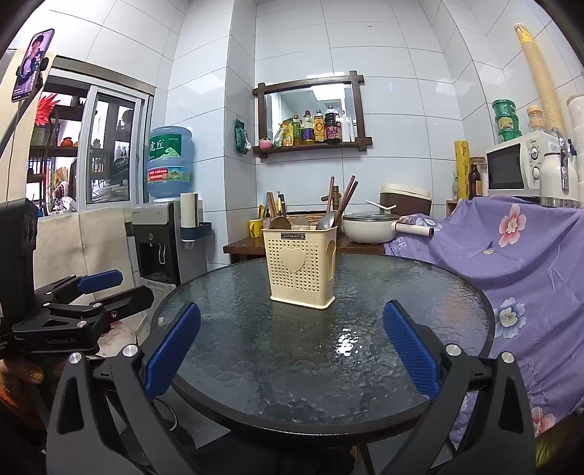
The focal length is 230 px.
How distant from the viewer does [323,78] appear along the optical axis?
1.26 metres

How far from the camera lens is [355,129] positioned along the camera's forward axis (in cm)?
130.4

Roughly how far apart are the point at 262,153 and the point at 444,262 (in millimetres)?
1262

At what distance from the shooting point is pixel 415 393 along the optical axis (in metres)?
0.19

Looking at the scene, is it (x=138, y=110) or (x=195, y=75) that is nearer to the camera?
(x=138, y=110)

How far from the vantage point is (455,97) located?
105.9 centimetres

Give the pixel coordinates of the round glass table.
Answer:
[291, 367]

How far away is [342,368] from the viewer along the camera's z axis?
0.26m

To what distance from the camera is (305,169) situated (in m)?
1.45

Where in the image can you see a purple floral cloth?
(530,263)

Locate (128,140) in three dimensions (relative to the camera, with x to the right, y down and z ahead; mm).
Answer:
(-999, -594, 1031)

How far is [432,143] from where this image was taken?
1.19 m

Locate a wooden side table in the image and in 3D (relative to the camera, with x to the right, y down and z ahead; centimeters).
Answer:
(253, 245), at (-19.6, 3.9, 115.8)

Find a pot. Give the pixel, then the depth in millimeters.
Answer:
(369, 226), 965 millimeters

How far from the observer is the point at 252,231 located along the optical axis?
141.0 centimetres

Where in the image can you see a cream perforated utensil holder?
(302,266)

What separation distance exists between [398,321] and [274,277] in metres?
0.40

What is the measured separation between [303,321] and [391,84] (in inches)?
61.96

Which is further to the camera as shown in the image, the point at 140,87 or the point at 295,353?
the point at 140,87

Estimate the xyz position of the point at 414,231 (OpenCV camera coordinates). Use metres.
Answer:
(0.518, -0.024, 0.866)

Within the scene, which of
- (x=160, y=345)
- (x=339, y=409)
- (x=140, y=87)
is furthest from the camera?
(x=140, y=87)

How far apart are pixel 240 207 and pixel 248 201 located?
118 millimetres

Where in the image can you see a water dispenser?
[157, 238]
